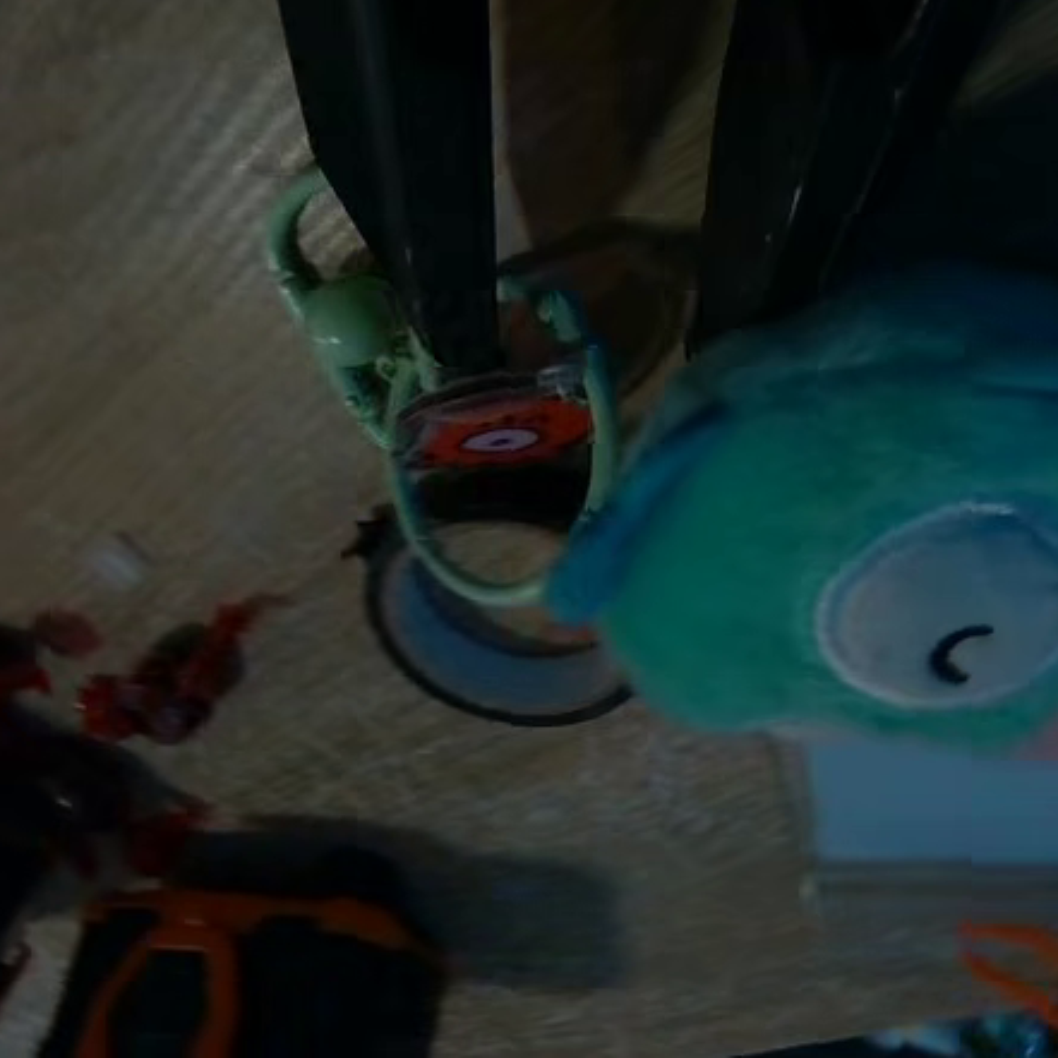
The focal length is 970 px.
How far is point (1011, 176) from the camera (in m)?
0.109
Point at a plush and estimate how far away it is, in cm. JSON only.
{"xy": [960, 507], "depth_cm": 7.8}
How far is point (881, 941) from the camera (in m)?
0.203
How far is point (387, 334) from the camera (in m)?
0.127
